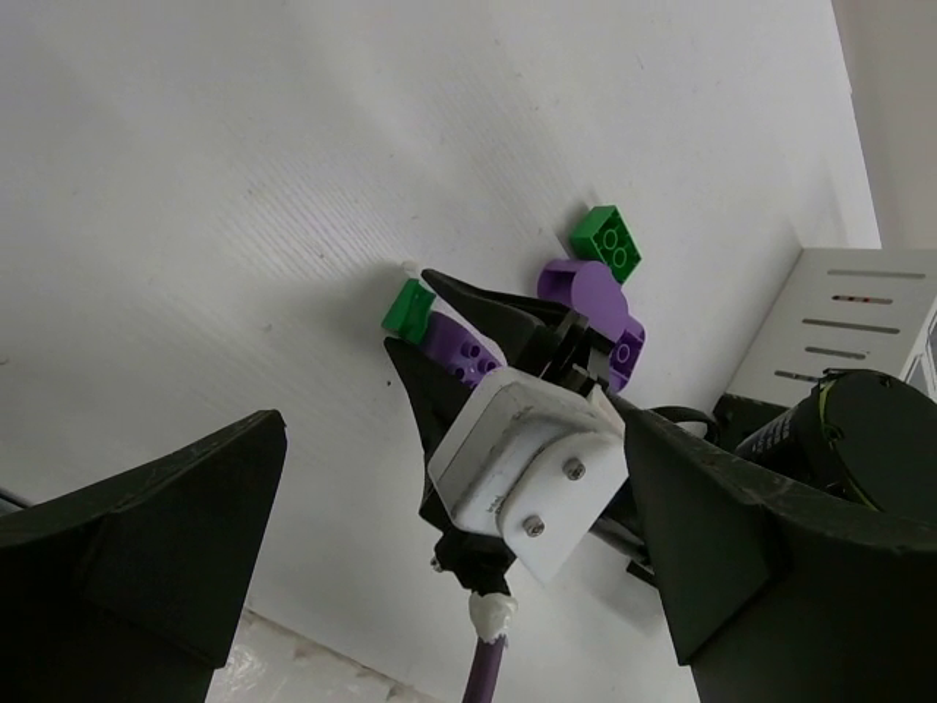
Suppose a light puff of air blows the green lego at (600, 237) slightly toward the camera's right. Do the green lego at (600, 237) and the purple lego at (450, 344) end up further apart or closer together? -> Further apart.
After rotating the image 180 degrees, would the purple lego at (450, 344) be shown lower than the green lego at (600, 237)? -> No.
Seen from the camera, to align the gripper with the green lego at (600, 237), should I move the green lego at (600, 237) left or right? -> Left.
